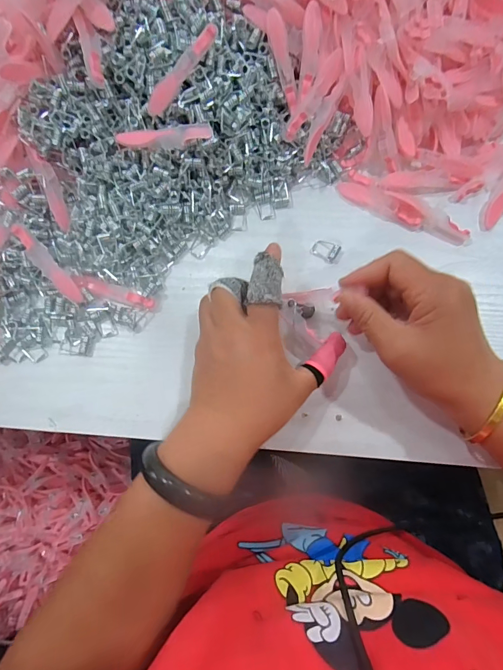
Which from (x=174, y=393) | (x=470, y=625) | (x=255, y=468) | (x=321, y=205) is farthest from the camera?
(x=255, y=468)

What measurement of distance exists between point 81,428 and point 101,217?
17.8 cm

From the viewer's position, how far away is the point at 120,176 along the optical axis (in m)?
0.335

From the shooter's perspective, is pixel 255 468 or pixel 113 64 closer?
pixel 113 64

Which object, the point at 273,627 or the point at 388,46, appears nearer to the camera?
the point at 273,627

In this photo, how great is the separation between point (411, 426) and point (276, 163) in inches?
9.78

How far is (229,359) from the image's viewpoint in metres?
0.258

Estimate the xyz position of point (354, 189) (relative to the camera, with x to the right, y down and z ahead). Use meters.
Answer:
(0.091, -0.129, 0.343)

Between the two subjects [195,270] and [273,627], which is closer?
[273,627]

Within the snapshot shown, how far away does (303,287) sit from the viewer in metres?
0.326

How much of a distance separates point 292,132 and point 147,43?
13.5 centimetres

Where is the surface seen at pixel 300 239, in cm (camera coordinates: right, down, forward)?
(4.4, -8.3, 33.9)

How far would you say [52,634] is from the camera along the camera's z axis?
23.8 cm

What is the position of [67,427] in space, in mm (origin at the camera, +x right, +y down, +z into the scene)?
(-149, 75, 311)

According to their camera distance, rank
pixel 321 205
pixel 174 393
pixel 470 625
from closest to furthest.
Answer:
1. pixel 470 625
2. pixel 174 393
3. pixel 321 205

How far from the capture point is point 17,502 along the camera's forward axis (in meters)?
0.675

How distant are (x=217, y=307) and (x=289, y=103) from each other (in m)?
0.194

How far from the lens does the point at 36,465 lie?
0.654m

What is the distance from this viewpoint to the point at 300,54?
327 mm

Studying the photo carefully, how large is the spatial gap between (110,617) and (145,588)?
0.024 metres

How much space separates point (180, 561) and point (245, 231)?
263mm

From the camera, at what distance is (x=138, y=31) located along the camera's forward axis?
12.45 inches

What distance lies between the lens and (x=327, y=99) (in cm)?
32.0
